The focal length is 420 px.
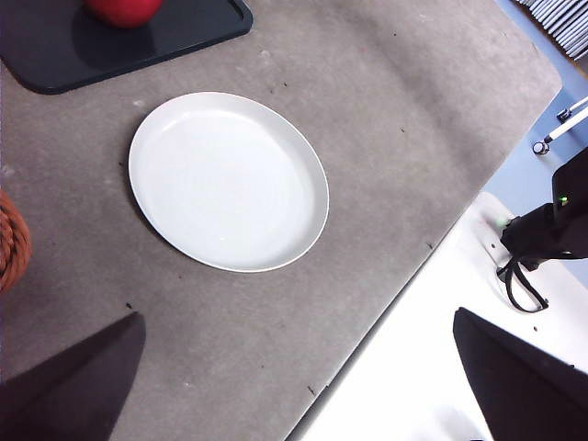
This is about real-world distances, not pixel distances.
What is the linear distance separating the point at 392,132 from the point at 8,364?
45.5 cm

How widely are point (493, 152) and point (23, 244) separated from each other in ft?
1.943

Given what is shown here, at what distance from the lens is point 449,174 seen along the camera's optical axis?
0.549 m

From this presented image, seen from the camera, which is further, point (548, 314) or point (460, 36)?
point (460, 36)

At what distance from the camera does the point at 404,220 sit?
18.76 inches

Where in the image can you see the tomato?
[122, 8]

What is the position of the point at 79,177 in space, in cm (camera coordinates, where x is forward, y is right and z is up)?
(33.7, -17.8, 3.5)

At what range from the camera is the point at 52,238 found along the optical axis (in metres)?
0.310

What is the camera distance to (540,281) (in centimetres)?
53.6

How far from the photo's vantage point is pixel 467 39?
0.736m

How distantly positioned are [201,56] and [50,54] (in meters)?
0.144

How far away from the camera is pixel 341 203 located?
447 millimetres

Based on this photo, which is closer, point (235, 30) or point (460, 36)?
point (235, 30)

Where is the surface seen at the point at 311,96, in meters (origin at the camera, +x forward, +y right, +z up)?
(0.500, 0.013, 0.150)

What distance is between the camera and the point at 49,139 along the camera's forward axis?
340mm

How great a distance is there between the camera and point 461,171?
564mm

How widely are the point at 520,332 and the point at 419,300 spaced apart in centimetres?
14.4

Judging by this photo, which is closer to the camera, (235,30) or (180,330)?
(180,330)
